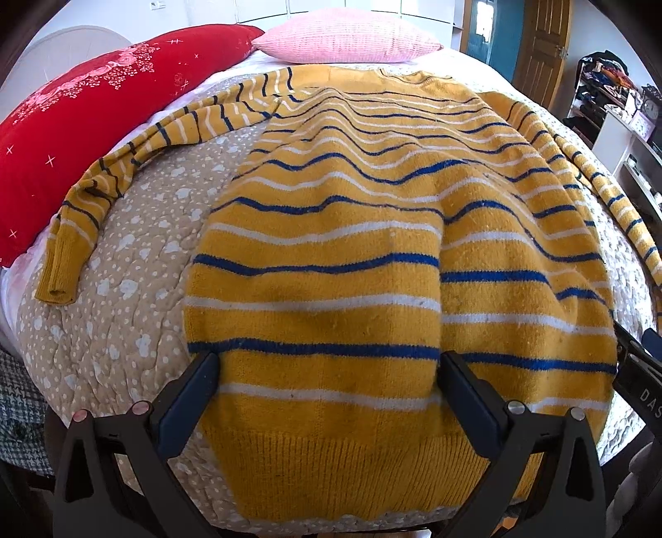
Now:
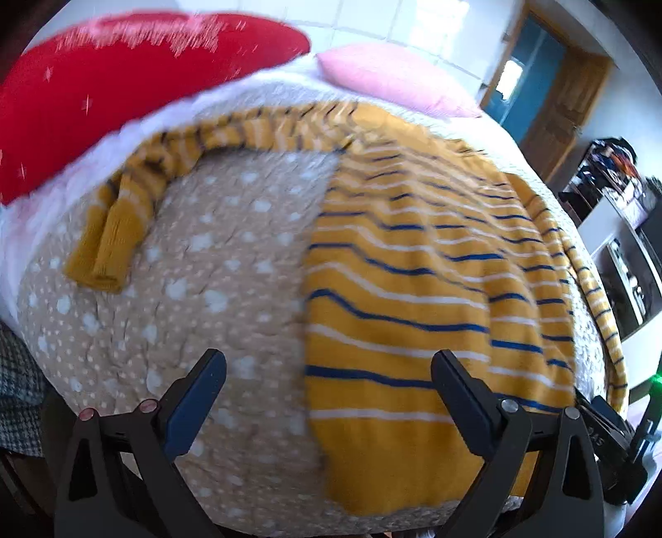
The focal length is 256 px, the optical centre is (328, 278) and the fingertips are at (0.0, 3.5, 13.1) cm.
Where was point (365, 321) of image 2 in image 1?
[250, 279]
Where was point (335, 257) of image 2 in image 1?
[220, 216]
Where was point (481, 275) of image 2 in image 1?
[436, 192]
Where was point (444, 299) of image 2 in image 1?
[360, 227]
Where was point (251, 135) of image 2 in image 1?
[176, 133]
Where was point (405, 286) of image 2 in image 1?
[308, 225]
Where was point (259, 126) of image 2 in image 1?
[181, 122]
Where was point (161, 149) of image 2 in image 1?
[98, 175]
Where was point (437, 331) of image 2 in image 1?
[348, 271]
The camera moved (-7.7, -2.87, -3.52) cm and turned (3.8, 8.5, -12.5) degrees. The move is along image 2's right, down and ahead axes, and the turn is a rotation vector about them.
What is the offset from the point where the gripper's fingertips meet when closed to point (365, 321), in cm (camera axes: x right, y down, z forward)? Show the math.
Match in image 1: (250, 279)
Lens distortion: small
With the camera's turn undone = (250, 279) rotated by (-3.8, -8.5, 12.5) degrees = (206, 274)
Parallax in x = 206 − 365 = -159 px
Pixels from centre = 206 − 328 = -122 px
Depth = (focal length × move right − pixels from centre × move ahead) / parallax = (256 × (-7.7) − (-122) × (-3.52)) / (-159) = (-1971.2 − 429.44) / (-159) = -2400.64 / (-159) = 15.1 cm
Right of the camera = (x − centre x) × depth / focal length = (365 − 328) × 15.1 / 256 = 2.2 cm
Down from the camera = (y − centre y) × depth / focal length = (321 − 278) × 15.1 / 256 = 2.5 cm
From the fingertips = (right, down, depth) − fingertips = (2.2, 2.5, 15.1) − (0.0, 3.5, 13.1) = (2.2, -1.0, 2.0) cm
Between the fingers? no
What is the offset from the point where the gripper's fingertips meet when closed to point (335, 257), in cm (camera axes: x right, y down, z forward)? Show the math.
Match in image 1: (220, 216)
Lens distortion: small
With the camera's turn undone = (220, 216) rotated by (-3.8, -8.5, 12.5) degrees = (190, 203)
Parallax in x = 190 − 335 = -145 px
Pixels from centre = 190 − 328 = -138 px
Depth = (focal length × move right − pixels from centre × move ahead) / parallax = (256 × (-7.7) − (-138) × (-3.52)) / (-145) = (-1971.2 − 485.76) / (-145) = -2456.96 / (-145) = 16.9 cm
Right of the camera = (x − centre x) × depth / focal length = (335 − 328) × 16.9 / 256 = 0.5 cm
Down from the camera = (y − centre y) × depth / focal length = (257 − 278) × 16.9 / 256 = -1.4 cm
From the fingertips = (right, down, depth) − fingertips = (0.5, -1.4, 16.9) − (0.0, 3.5, 13.1) = (0.5, -4.9, 3.8) cm
Between the fingers? no
